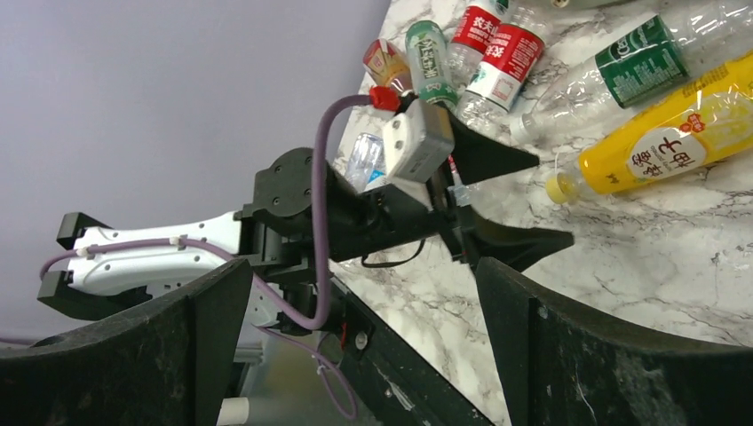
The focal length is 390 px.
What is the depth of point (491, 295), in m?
0.132
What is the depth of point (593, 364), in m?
0.070
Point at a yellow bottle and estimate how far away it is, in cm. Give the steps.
Pixel: (693, 129)
Edge pixels: (644, 111), (677, 174)
Apparent span = √((677 − 644)² + (174 − 111)²) = 71 px
Real span ≈ 5.8 cm
Depth = focal length × real span ÷ apparent span = 390 × 5.8 ÷ 71 = 31.9 cm
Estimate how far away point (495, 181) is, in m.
0.507
